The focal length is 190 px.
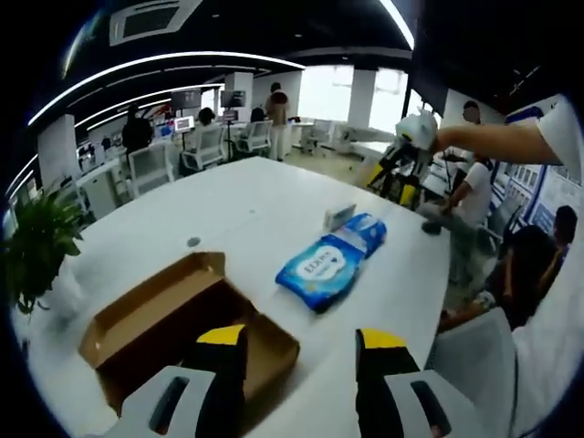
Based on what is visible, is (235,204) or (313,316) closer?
(313,316)

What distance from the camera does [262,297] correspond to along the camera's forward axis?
363mm

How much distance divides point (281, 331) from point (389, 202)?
2.384 feet

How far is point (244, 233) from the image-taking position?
520 mm

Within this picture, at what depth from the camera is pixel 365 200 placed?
0.749m

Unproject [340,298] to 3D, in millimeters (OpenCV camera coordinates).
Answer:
(80, 119, 373)

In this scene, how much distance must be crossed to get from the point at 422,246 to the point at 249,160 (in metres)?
1.058

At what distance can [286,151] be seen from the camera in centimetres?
390.5

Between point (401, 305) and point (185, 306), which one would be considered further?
point (401, 305)

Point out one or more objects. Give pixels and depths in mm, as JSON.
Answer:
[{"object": "shoe box", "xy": [182, 333], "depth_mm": 237}]

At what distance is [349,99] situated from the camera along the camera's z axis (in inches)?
147.65

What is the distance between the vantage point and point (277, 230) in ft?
1.772

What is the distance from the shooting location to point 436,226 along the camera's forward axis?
1.974 feet

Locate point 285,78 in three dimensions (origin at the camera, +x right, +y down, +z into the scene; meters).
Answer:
(-0.480, -4.758, 4.209)

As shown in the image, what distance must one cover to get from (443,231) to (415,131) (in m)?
0.534

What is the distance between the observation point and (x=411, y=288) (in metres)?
0.397

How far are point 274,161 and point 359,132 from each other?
3978mm
